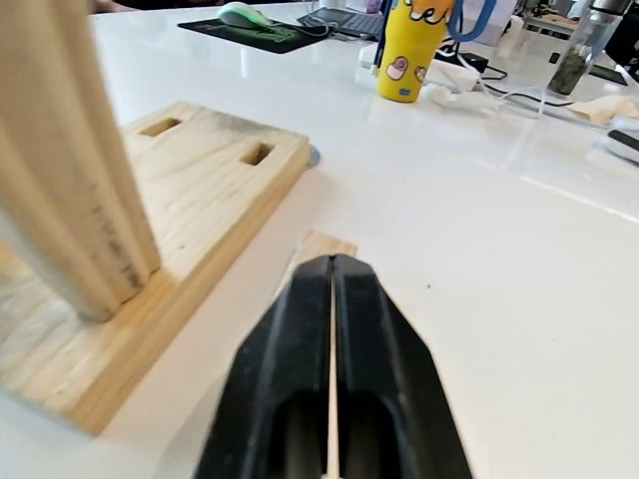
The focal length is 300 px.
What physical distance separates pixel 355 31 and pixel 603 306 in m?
0.86

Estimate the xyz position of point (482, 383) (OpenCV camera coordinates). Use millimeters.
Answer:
(83, 68, 158)

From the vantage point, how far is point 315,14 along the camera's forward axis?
903 mm

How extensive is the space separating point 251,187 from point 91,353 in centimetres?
12.9

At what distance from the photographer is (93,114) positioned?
88mm

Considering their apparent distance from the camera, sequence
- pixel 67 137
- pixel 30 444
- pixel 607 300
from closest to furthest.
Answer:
pixel 67 137, pixel 30 444, pixel 607 300

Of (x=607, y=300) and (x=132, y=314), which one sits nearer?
(x=132, y=314)

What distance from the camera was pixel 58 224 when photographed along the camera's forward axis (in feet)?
0.30

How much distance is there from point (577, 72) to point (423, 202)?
630 millimetres

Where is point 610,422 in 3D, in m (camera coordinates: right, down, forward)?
(0.147, 0.087, 0.152)

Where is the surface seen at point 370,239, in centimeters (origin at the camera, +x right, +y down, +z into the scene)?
(3.5, -1.1, 22.6)

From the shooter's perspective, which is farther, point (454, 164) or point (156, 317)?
point (454, 164)

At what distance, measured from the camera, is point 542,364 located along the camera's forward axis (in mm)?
171

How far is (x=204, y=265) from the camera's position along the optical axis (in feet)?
0.53

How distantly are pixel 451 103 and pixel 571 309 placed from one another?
1.316 feet

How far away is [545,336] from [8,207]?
250 millimetres

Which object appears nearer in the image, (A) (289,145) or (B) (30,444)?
(B) (30,444)

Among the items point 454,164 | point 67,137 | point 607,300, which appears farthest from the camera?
point 454,164

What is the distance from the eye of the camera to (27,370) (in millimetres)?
111

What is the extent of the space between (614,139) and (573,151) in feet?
0.28

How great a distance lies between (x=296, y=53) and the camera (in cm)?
59.4

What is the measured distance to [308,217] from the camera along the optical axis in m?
0.23

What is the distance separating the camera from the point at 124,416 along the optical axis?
4.92 inches
